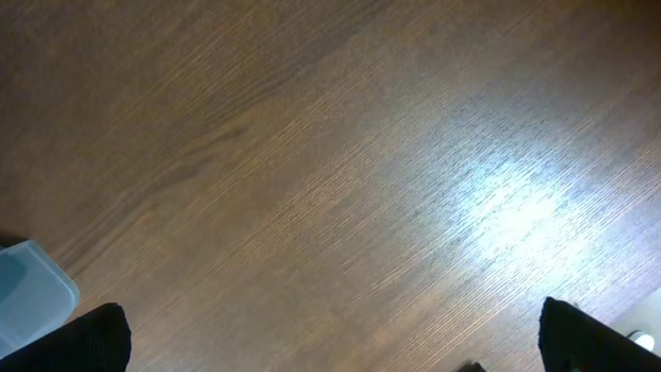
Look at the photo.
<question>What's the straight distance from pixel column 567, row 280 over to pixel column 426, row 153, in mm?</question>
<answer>Roughly 192 mm.</answer>
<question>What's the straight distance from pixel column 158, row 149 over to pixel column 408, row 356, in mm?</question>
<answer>Roughly 297 mm.</answer>
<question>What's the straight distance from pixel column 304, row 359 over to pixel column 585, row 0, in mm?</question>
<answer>Roughly 400 mm.</answer>
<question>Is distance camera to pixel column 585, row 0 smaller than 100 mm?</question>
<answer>No.</answer>
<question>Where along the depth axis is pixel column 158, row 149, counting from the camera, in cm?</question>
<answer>Roughly 32.1 cm.</answer>
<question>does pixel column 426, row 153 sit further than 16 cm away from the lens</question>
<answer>Yes.</answer>
